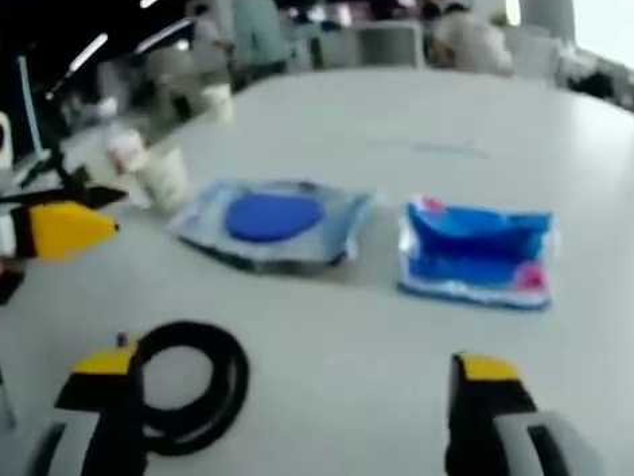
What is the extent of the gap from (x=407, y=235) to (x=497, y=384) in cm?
14.6

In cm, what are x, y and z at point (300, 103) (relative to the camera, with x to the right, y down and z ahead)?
(-3.4, -32.0, 62.7)

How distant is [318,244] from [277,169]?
184mm

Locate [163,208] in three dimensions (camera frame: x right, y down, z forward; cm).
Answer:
(-20.0, -3.8, 33.5)

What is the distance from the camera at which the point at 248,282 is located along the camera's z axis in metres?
0.24

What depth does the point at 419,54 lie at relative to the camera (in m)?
1.32

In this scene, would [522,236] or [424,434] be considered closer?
[424,434]

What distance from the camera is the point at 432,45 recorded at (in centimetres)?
123.8

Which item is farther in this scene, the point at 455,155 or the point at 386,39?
the point at 386,39

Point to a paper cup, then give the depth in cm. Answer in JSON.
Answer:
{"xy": [168, 175], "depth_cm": 31.2}

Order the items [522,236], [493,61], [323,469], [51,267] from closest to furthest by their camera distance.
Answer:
[323,469], [522,236], [51,267], [493,61]

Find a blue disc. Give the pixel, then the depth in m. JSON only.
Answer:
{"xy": [273, 221], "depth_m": 0.274}

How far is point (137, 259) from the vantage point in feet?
0.95

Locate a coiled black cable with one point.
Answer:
(185, 386)

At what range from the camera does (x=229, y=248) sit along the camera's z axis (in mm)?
253

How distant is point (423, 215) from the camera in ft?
0.69

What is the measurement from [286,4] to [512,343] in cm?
386.7

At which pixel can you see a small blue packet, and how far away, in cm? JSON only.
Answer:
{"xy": [475, 254], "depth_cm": 20.0}

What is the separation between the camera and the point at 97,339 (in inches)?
8.14

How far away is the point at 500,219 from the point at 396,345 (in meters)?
0.16

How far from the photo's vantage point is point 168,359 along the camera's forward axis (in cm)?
18.8
